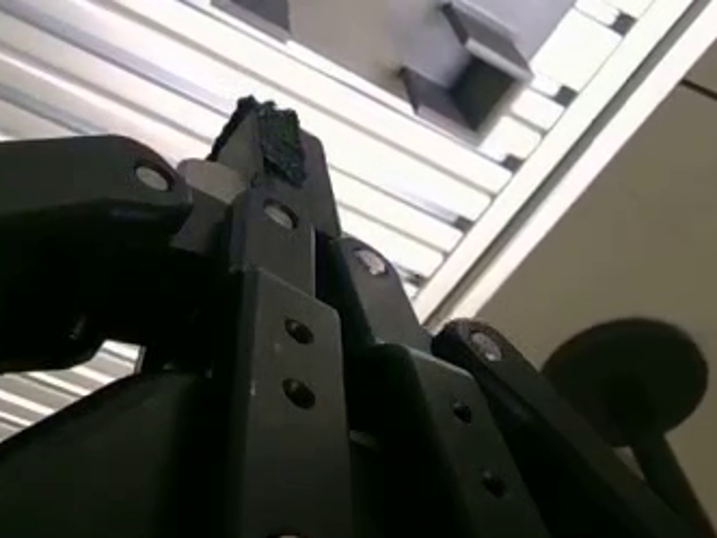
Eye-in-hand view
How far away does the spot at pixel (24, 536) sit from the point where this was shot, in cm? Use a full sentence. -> From the lens, the spot at pixel (24, 536) is about 6.2 centimetres away.
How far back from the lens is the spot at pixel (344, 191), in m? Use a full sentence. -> The spot at pixel (344, 191) lies at roughly 0.418 metres from the camera.
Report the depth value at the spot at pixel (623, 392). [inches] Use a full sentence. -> The spot at pixel (623, 392) sits 65.8 inches from the camera.
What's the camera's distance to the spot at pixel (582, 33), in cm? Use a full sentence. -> Measured from the camera, the spot at pixel (582, 33) is 38.0 centimetres away.
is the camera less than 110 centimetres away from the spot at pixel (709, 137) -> no
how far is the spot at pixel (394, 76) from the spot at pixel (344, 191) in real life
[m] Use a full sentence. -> The direct distance between the spot at pixel (344, 191) and the spot at pixel (394, 76) works out to 0.067 metres.
